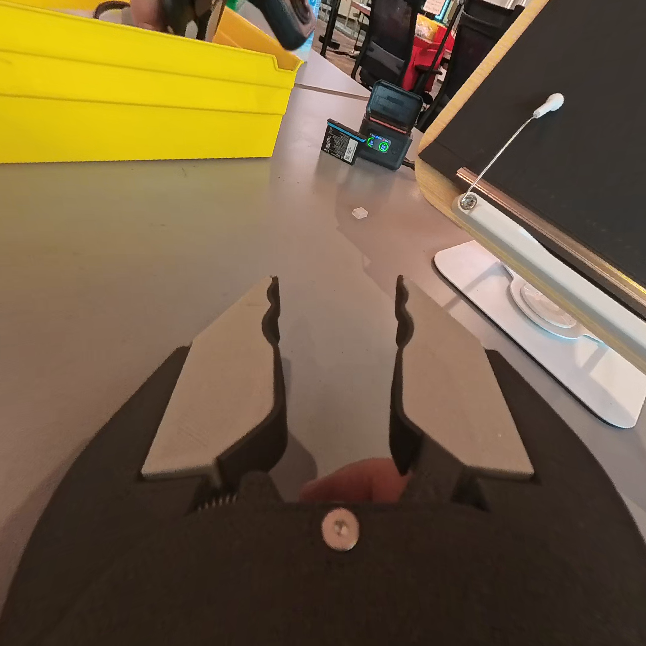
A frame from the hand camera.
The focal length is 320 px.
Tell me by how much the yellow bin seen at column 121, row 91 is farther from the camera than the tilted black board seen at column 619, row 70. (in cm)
5.0 cm

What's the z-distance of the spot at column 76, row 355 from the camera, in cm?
17.7 cm

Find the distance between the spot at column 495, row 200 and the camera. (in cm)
22.7 cm

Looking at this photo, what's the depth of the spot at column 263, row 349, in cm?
9.3 cm

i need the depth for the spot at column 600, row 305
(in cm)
18.7 cm

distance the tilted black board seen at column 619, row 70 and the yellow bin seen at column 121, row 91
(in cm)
35.3 cm

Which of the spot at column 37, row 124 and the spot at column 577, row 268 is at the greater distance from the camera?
the spot at column 37, row 124

